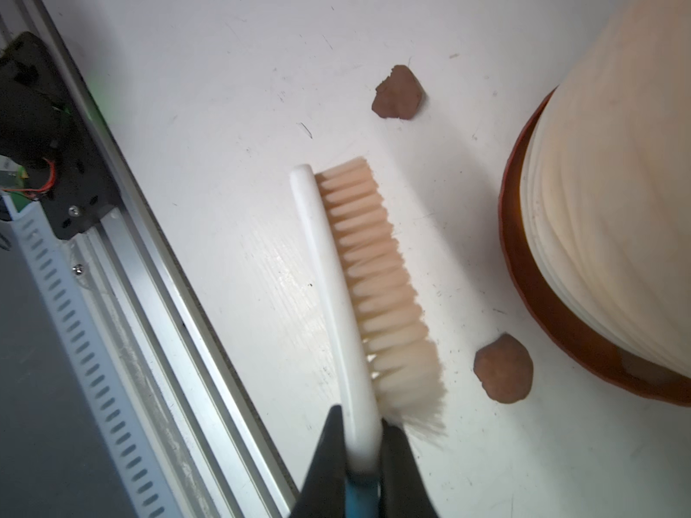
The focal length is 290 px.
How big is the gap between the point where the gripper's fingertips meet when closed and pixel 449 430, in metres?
0.157

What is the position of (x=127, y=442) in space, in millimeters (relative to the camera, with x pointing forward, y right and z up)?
(275, -195, -154)

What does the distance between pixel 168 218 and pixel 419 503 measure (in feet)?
0.961

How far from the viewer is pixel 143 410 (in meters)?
0.273

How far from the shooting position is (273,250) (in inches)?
9.93

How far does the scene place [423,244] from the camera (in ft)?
0.734

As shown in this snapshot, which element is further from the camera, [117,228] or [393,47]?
[117,228]

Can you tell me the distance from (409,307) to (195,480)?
0.277 m

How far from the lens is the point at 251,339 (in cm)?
25.4

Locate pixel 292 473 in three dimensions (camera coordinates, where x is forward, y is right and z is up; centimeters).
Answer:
(24.1, -4.2, -16.3)

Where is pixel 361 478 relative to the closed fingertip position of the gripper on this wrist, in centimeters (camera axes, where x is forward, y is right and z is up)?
(-2.3, -0.2, -0.1)

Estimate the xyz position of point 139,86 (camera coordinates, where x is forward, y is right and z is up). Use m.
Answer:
(0.290, -0.198, 0.155)

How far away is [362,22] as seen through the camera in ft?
0.791

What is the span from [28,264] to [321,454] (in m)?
0.390

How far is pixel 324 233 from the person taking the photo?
9.2 centimetres

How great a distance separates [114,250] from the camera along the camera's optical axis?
28.9 centimetres

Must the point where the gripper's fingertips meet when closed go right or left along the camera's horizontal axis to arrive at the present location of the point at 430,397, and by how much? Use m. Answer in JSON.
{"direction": "right", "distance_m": 0.018}

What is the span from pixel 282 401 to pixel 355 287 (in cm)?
19.2

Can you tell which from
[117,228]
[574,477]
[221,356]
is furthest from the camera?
[117,228]

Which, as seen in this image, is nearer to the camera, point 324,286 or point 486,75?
point 324,286

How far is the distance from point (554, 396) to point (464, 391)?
0.202 ft

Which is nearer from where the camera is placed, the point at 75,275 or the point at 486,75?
the point at 486,75

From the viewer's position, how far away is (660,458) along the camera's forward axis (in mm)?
184

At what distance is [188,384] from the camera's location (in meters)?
0.266

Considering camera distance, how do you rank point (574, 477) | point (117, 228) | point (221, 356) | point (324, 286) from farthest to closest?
point (117, 228) → point (221, 356) → point (574, 477) → point (324, 286)

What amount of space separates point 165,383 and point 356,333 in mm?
264

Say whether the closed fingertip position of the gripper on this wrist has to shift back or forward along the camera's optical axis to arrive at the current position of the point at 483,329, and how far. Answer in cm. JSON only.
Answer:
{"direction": "forward", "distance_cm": 11.7}
